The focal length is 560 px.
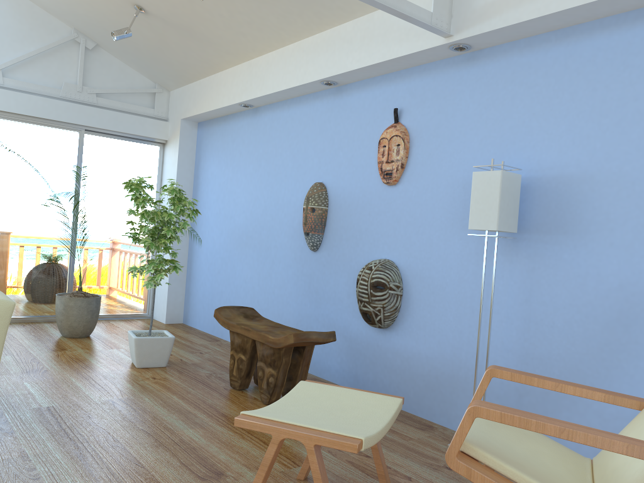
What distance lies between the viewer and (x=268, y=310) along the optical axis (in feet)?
15.7

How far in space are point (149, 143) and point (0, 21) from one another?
176 cm

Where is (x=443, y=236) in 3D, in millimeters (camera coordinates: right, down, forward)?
(731, -28, 3349)

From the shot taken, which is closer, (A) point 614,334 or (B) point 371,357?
(A) point 614,334

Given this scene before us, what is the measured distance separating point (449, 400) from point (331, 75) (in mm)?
2326

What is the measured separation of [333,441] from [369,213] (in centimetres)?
230

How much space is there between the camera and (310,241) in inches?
168

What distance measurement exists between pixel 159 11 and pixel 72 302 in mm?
2588

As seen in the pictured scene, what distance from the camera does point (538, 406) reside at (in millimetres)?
2816

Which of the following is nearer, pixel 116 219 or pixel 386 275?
pixel 386 275

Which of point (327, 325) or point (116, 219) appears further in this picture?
point (116, 219)

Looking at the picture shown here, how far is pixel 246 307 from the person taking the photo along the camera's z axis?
4.10 metres

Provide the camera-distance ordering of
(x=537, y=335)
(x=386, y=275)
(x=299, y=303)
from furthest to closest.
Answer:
(x=299, y=303)
(x=386, y=275)
(x=537, y=335)

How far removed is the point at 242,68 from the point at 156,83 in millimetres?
1610

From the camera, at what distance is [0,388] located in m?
3.33

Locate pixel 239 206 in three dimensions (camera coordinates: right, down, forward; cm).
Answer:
(-78, -33, 528)

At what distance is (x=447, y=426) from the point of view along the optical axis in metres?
3.25

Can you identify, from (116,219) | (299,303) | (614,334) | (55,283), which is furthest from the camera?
(116,219)

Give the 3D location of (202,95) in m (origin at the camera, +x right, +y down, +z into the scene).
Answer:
(-1.20, -1.47, 5.59)

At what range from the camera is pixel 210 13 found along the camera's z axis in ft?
14.5

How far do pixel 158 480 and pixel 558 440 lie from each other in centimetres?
188

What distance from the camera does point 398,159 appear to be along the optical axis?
363 centimetres

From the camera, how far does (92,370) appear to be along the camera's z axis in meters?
3.89
